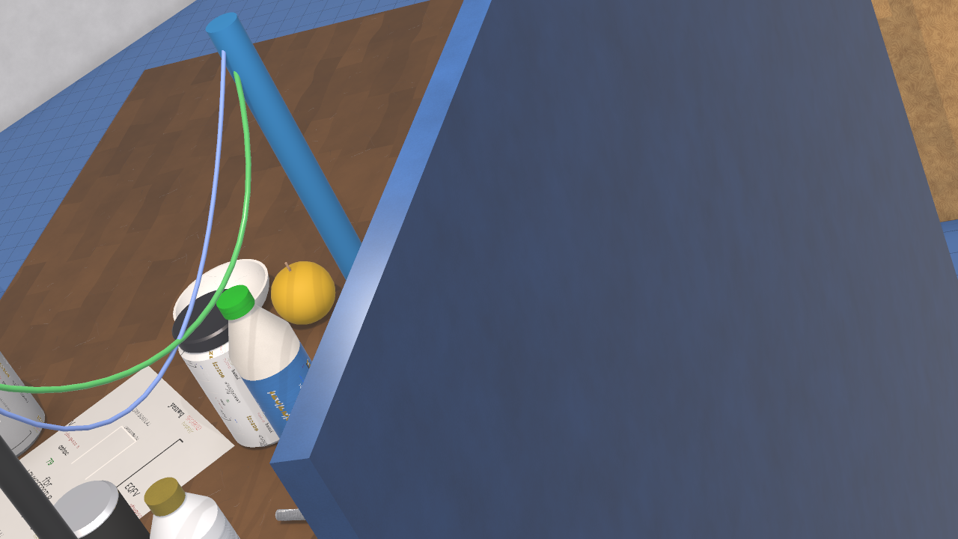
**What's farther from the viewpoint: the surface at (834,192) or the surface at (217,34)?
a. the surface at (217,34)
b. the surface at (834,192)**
b

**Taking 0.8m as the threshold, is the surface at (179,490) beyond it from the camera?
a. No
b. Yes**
b

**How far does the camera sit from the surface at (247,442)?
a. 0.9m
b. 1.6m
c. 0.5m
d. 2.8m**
b

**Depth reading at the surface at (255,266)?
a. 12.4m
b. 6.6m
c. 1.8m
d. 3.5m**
c

